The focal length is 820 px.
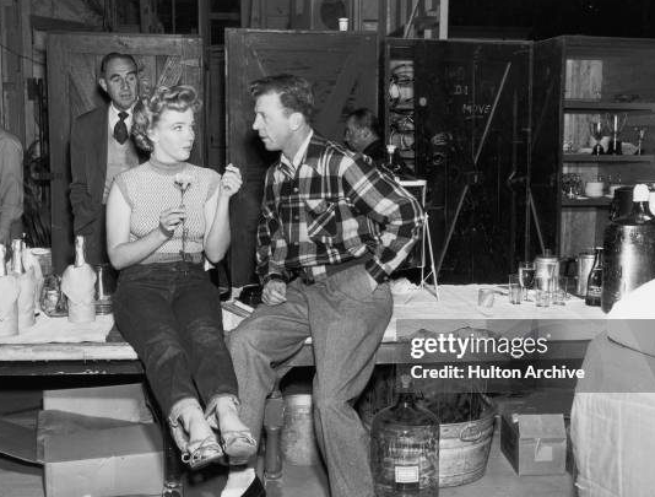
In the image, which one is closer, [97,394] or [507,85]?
[97,394]

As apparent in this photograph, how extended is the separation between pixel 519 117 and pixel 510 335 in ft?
14.5

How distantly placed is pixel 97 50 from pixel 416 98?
266cm

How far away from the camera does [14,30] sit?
8737 millimetres

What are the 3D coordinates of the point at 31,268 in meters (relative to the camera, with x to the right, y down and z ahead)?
(-1.29, 0.09, 3.59)

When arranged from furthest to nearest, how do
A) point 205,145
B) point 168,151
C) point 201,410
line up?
1. point 205,145
2. point 168,151
3. point 201,410

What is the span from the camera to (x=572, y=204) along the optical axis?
712cm

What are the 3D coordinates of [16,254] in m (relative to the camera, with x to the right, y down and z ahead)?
(-1.27, 0.03, 3.36)

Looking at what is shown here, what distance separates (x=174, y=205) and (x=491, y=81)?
4663 millimetres

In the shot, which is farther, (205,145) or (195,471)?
(205,145)

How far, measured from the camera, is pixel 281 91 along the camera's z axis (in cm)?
326

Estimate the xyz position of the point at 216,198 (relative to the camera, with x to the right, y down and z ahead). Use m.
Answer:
(-0.45, -0.20, 3.35)

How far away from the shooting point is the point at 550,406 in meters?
3.96

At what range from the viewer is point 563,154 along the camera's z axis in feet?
23.3

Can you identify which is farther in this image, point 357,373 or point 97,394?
point 97,394

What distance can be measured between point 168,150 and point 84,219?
2.05m

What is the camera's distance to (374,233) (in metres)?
3.27

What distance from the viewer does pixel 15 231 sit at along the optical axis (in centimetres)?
532

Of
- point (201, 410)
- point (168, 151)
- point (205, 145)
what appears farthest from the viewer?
point (205, 145)

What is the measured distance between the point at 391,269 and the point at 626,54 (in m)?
5.18

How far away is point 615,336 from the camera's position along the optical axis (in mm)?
1529

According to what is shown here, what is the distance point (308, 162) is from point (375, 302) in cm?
61

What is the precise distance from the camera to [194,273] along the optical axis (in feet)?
10.7
